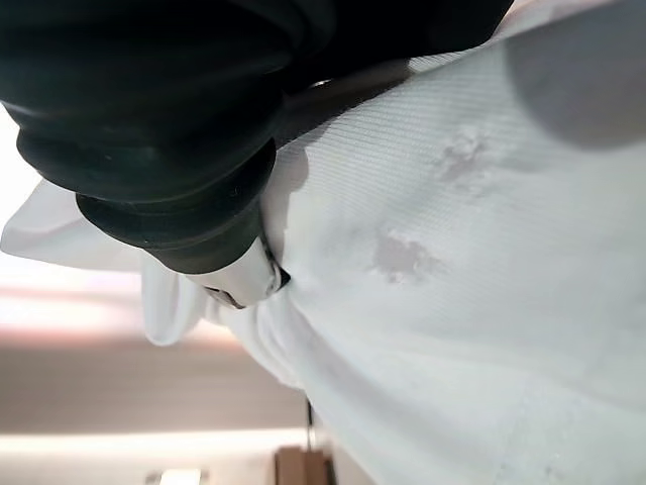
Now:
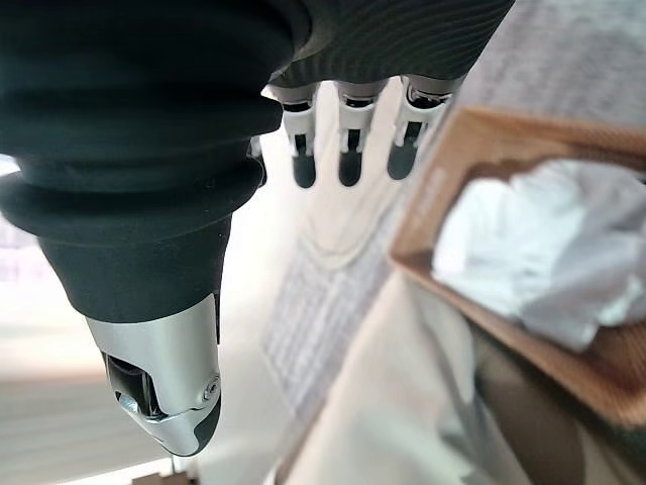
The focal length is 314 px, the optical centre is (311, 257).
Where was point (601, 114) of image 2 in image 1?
out of view
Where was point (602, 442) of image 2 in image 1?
out of view
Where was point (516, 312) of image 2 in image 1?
out of view
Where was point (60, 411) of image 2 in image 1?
[224, 373]
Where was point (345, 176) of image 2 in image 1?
moved
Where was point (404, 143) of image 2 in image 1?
moved
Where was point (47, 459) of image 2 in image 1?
[214, 410]
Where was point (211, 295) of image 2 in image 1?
on the gripper
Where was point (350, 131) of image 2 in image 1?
moved
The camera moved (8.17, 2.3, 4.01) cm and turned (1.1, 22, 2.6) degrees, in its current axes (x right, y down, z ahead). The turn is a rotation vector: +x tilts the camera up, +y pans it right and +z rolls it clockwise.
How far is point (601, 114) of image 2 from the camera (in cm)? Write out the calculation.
Match in image 1: out of view, so can't triangulate
Estimated depth ≈ 49.7 cm
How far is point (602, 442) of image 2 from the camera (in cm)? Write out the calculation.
Match in image 1: out of view, so can't triangulate
Estimated depth ≈ 32.9 cm
